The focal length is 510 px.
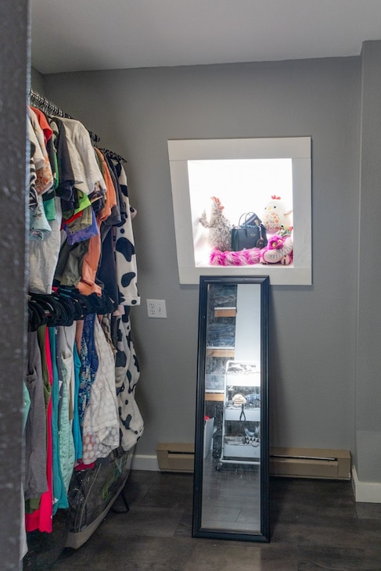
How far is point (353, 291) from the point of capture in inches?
111

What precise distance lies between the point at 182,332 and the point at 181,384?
0.32 m

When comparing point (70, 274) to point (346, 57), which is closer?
point (70, 274)

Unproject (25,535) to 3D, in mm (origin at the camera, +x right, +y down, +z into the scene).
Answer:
(-521, 788, 1575)

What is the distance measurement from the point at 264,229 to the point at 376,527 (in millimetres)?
1673

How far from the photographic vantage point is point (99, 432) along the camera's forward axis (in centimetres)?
215

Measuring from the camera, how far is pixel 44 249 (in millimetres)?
1807

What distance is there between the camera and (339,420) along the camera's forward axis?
2.92 m

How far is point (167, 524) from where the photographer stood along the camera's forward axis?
8.22ft

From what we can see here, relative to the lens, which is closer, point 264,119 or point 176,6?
point 176,6

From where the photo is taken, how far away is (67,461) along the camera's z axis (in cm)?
194

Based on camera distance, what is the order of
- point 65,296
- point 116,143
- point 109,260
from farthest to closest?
1. point 116,143
2. point 109,260
3. point 65,296

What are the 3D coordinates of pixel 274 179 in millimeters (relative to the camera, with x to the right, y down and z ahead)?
(477, -594, 2919)

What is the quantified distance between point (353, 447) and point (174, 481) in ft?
3.50

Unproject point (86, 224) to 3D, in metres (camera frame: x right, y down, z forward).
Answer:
(-0.41, -0.23, 2.02)

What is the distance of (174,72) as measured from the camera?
2.85 metres

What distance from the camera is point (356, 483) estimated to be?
2.69 meters

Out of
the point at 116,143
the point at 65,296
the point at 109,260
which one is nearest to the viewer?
the point at 65,296

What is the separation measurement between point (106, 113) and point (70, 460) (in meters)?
1.91

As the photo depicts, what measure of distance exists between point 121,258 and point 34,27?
3.52ft

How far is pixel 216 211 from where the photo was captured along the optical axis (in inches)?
118

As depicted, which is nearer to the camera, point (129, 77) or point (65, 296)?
point (65, 296)

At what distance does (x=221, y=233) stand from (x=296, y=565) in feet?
5.79
